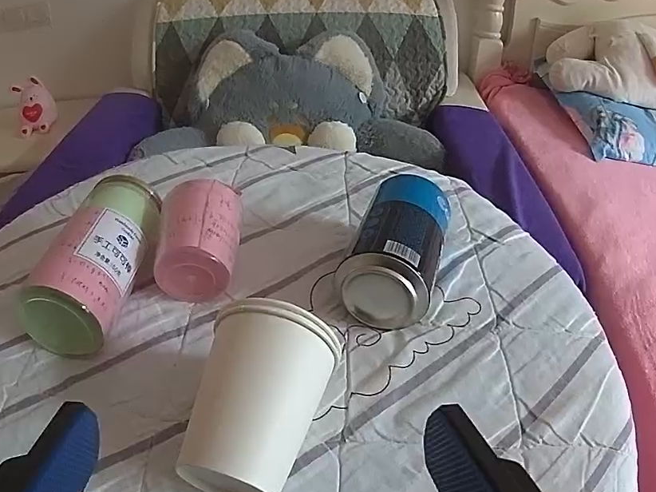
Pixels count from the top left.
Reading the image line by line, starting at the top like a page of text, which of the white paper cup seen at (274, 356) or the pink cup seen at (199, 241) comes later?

The white paper cup.

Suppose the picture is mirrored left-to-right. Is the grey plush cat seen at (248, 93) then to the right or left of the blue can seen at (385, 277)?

Right.

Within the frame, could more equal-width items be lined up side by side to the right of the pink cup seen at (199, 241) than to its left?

Yes.

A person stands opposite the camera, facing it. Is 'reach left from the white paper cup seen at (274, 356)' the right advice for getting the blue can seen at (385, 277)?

Yes.

